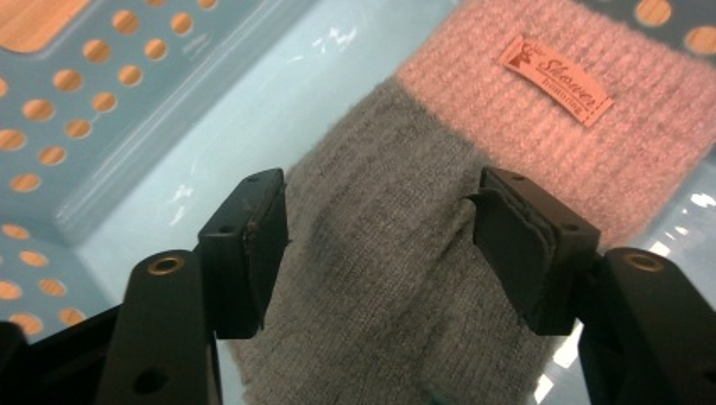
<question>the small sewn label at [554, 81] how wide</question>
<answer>14 millimetres.</answer>
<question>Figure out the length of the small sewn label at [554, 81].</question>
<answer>44 millimetres.</answer>
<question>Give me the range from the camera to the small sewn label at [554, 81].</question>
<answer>137 millimetres.</answer>
